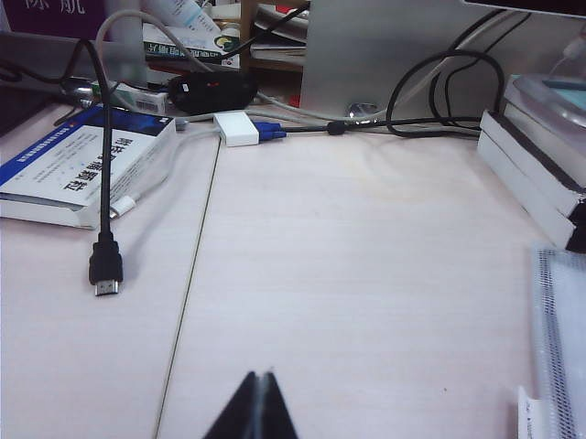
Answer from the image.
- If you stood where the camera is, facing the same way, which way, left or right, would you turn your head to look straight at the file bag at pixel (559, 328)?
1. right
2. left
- 1
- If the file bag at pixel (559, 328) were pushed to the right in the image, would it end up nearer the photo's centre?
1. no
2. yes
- 1
